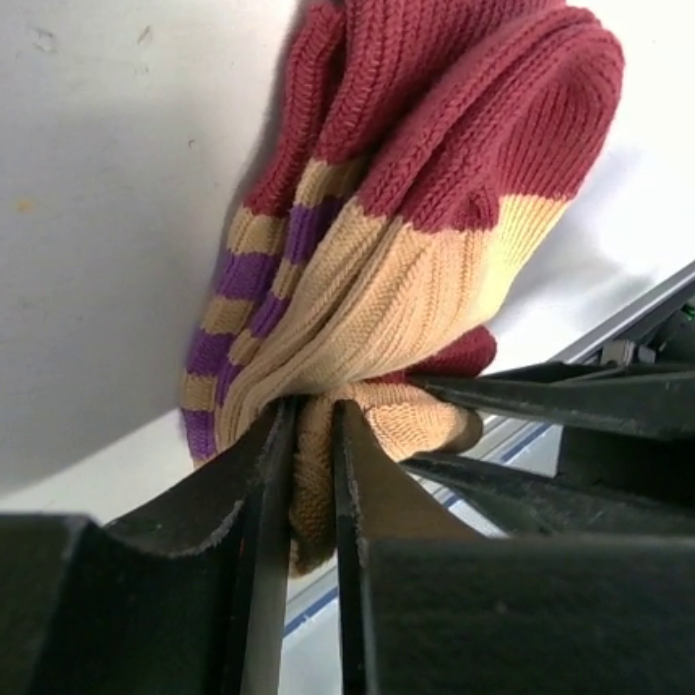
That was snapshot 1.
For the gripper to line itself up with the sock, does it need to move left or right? right
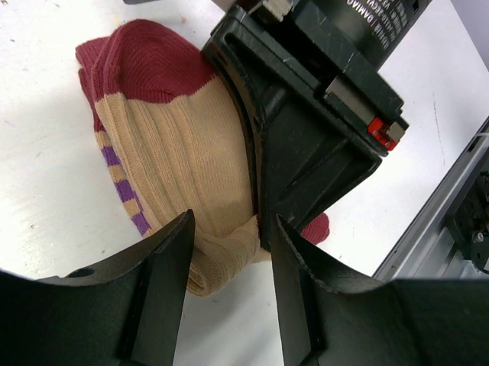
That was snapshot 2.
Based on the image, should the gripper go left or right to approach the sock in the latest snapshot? left
